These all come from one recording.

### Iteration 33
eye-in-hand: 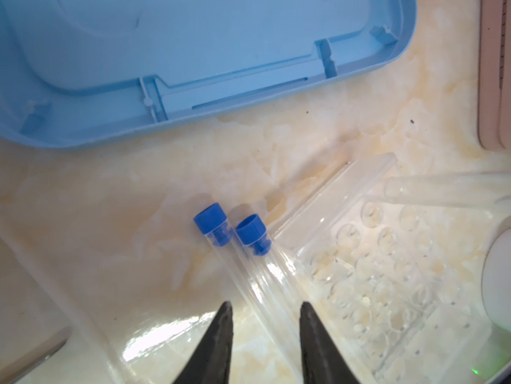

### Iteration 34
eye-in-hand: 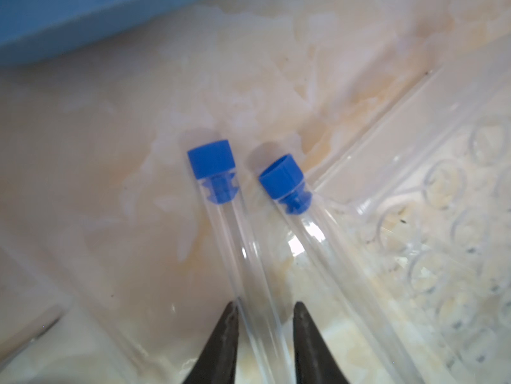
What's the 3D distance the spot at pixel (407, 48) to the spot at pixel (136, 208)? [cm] 12.9 centimetres
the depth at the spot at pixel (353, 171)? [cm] 9.4 centimetres
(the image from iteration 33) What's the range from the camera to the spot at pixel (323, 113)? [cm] 14.1 centimetres
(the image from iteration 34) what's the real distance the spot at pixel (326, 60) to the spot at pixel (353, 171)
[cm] 4.5 centimetres
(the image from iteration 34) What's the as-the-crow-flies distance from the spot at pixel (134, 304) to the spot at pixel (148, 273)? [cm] 1.4 centimetres
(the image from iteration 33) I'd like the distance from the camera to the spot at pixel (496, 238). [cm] 18.2 centimetres
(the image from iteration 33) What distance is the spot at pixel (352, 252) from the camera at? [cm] 14.7 centimetres
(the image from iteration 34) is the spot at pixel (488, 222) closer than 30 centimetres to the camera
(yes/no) yes
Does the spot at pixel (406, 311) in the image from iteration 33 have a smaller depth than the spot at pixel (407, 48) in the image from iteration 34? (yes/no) no
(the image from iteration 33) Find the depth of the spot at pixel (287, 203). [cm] 13.6 centimetres
